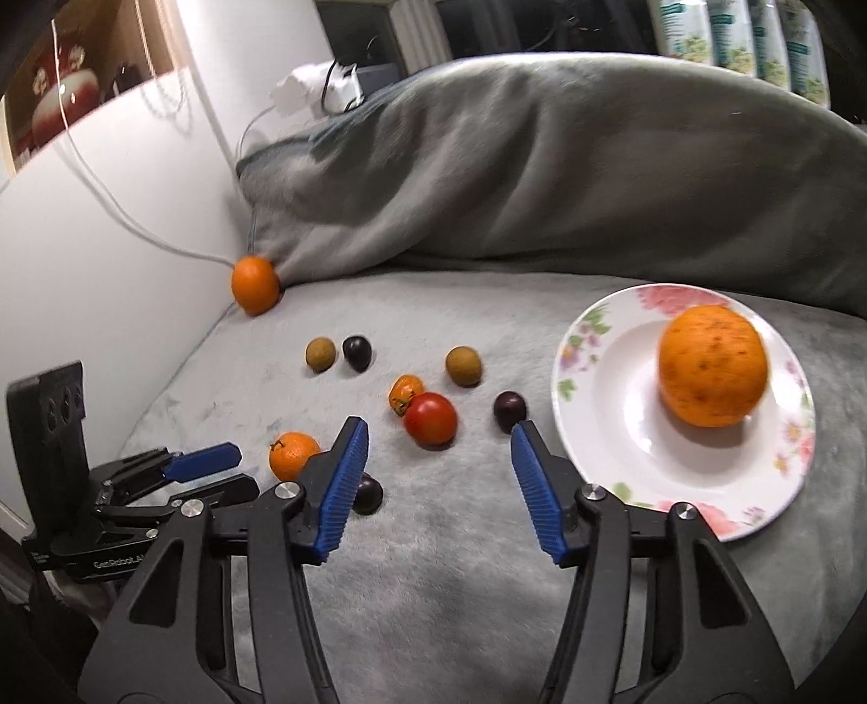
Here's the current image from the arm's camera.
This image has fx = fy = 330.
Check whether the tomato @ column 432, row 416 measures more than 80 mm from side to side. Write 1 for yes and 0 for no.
0
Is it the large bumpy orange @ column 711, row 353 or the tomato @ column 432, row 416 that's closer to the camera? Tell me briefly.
The large bumpy orange, by the look of it.
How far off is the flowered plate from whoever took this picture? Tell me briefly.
It's roughly 141 mm from the lens.
